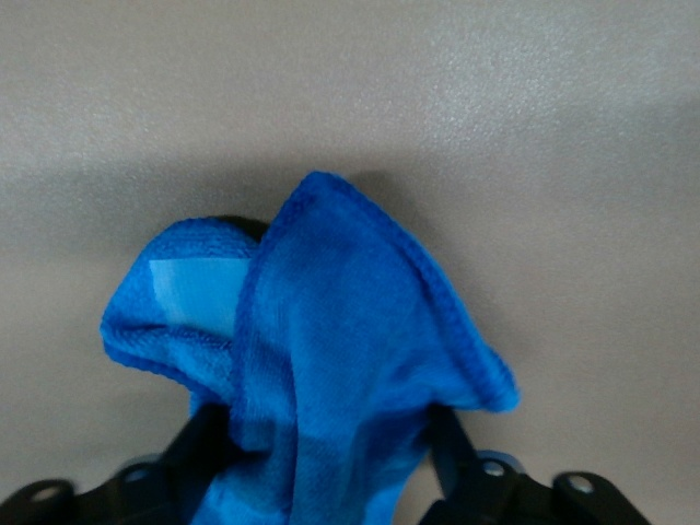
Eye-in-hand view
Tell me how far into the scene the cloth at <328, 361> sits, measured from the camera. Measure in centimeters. About 11.3 cm.
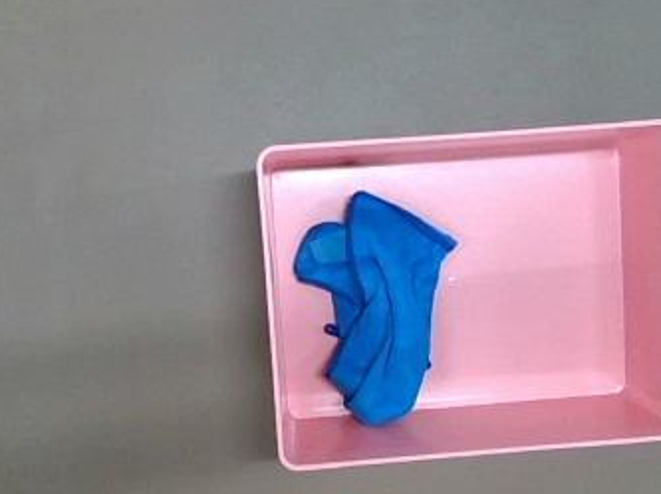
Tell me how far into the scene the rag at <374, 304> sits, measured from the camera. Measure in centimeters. About 64.0 cm.
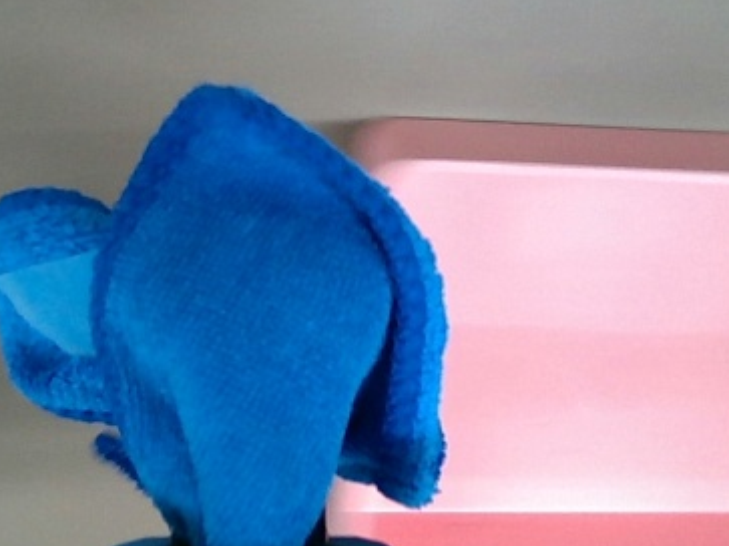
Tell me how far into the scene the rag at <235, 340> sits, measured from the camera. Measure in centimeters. About 15.1 cm.
